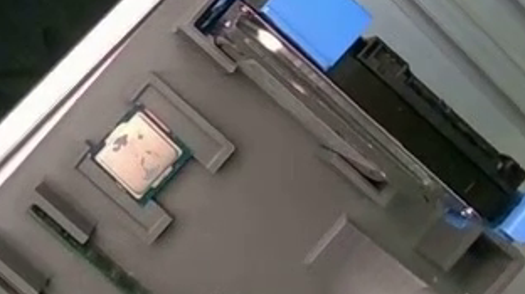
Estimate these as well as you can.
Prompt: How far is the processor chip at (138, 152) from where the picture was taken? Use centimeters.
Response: 32.6 centimeters

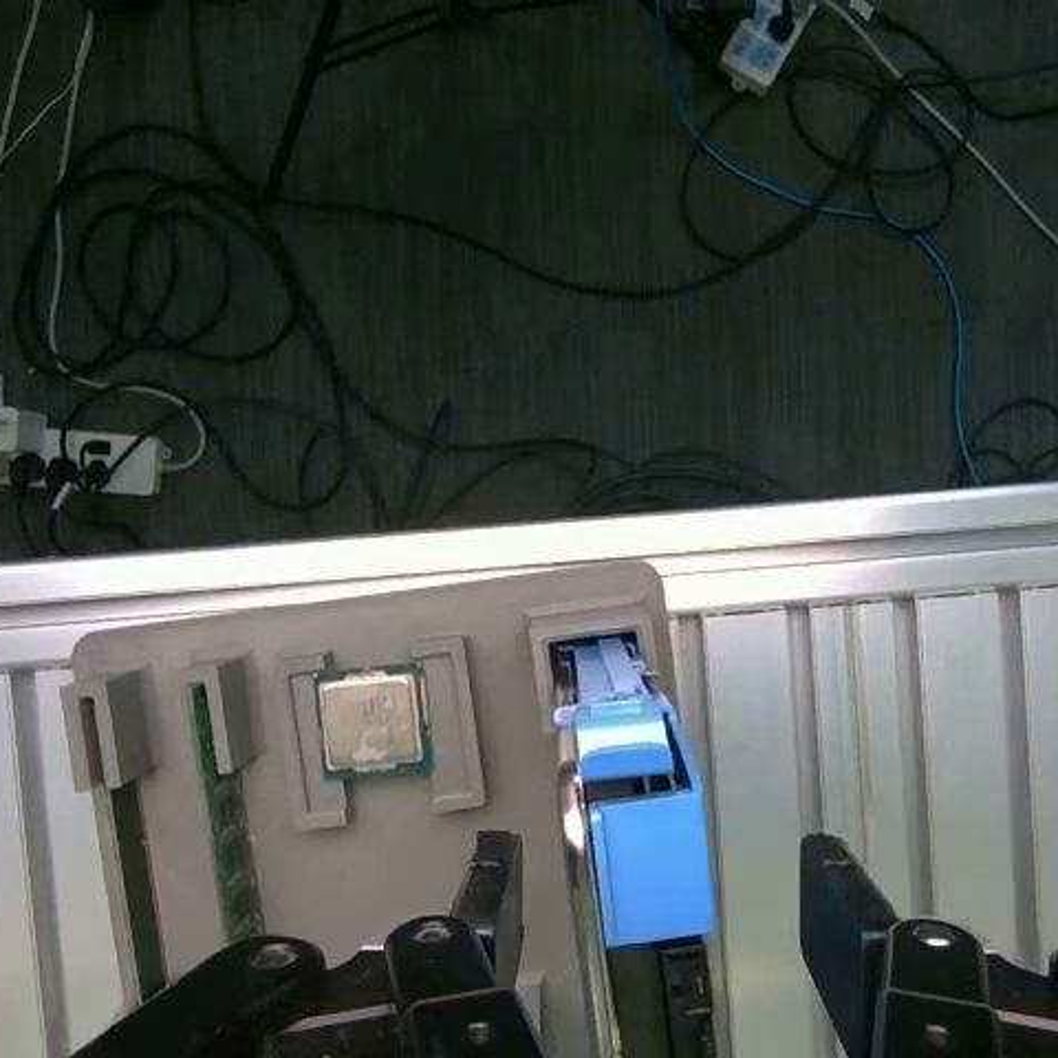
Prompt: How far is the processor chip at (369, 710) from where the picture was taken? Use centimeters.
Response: 29.2 centimeters

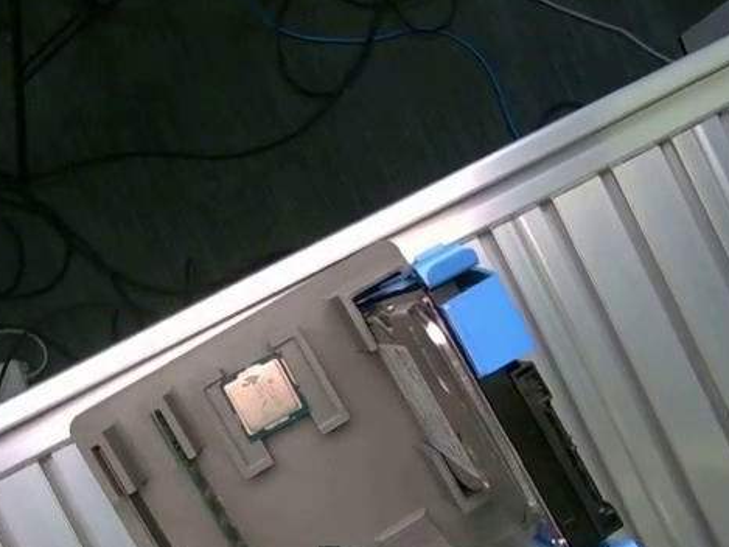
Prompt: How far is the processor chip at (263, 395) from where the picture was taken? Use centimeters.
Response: 32.7 centimeters

